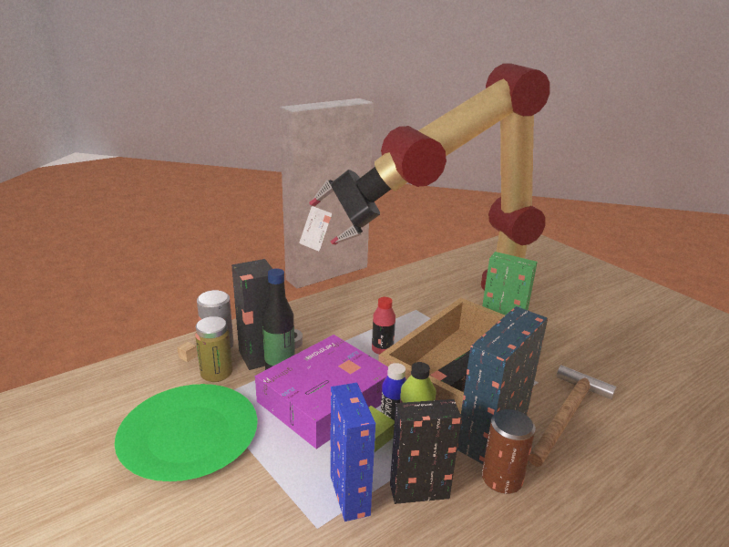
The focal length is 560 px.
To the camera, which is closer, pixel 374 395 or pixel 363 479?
pixel 363 479

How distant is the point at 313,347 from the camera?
3.669 feet

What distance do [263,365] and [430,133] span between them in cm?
57.6

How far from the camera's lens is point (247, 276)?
3.495 ft

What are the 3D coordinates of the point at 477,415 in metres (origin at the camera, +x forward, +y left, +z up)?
(0.913, -0.182, -0.229)

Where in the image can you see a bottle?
[383, 325]

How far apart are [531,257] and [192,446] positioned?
1112 mm

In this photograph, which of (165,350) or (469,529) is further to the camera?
(165,350)

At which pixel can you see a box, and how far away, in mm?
[424, 450], 823 mm

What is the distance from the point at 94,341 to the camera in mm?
2528

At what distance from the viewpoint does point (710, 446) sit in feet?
3.28

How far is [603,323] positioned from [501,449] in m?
0.64

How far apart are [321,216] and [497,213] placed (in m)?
0.46

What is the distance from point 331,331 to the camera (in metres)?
1.28

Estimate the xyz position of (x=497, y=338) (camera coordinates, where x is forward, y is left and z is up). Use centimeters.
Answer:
(89.1, -20.9, -10.3)

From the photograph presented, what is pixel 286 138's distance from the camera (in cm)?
268.2

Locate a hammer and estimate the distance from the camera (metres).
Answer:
(568,409), 1.036 metres

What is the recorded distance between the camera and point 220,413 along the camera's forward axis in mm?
1027

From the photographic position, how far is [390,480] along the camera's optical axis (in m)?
0.89

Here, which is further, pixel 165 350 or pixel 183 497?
pixel 165 350
